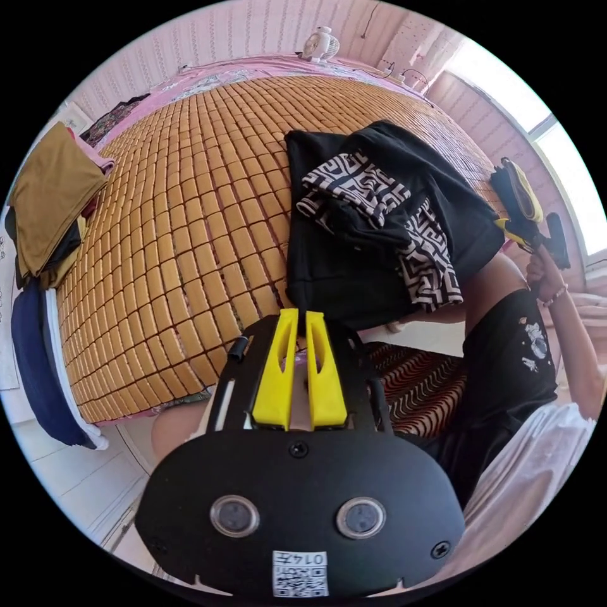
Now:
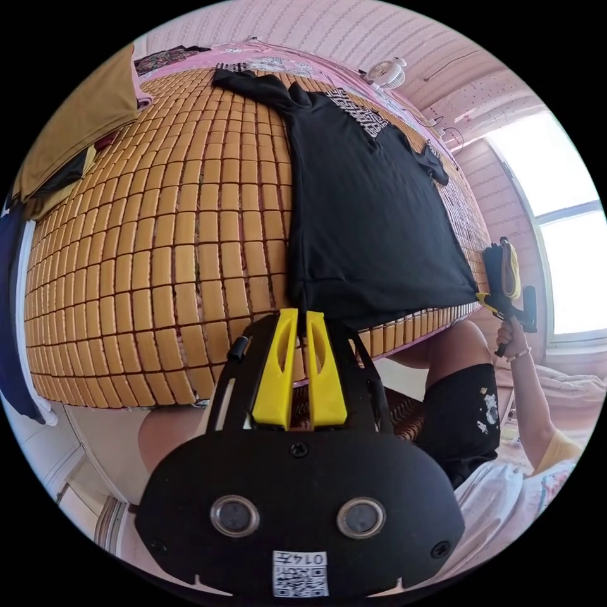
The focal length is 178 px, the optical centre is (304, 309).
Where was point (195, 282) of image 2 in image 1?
[181, 287]
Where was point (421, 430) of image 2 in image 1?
[464, 389]
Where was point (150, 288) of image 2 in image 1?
[150, 302]
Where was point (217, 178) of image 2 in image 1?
[181, 201]
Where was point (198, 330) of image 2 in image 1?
[190, 324]
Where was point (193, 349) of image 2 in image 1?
[190, 341]
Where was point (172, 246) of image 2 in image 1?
[159, 267]
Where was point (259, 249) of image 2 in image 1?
[226, 242]
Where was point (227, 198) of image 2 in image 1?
[191, 212]
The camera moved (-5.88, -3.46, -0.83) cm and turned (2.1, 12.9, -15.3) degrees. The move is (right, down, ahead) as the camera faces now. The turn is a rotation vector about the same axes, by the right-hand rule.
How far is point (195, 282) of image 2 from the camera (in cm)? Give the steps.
Match in image 1: (181, 287)
Lens distortion: too large to triangulate
Estimated depth ≈ 14.4 cm
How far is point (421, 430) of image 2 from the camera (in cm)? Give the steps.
Match in image 1: (464, 389)
Lens distortion: too large to triangulate
Estimated depth ≈ 26.7 cm
